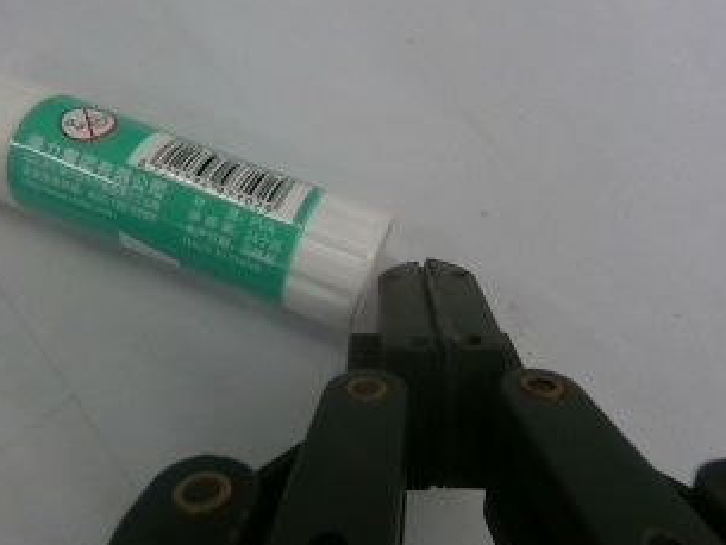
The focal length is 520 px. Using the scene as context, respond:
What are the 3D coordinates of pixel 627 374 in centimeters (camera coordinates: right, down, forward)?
(5.9, 2.3, 11.4)

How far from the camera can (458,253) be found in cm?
12.0

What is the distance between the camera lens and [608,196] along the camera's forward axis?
0.123m

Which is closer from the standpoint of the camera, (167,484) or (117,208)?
(167,484)

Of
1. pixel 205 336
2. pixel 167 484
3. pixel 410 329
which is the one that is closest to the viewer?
pixel 167 484

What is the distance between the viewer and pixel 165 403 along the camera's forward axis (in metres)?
0.112

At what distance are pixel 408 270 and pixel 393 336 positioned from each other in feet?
0.086

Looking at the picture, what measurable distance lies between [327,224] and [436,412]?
40 mm

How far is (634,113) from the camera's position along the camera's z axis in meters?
0.127

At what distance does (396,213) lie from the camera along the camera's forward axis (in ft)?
0.398

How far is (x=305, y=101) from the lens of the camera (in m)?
0.127

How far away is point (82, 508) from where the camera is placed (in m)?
0.108

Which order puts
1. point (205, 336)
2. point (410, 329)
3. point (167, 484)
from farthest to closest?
point (205, 336), point (410, 329), point (167, 484)

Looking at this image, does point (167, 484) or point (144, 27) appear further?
point (144, 27)

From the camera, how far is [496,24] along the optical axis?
13.2cm

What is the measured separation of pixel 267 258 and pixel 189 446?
4.7 cm

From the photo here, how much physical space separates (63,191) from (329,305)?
5.5 cm

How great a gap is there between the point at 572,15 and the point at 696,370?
3.66 inches

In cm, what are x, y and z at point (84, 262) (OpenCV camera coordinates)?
(-6.3, -0.2, 11.8)

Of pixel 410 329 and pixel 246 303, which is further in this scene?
pixel 246 303

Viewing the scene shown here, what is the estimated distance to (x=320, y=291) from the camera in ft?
0.314

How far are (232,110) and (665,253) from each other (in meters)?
0.109

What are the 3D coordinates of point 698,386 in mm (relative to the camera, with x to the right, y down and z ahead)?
(76, 26, 114)
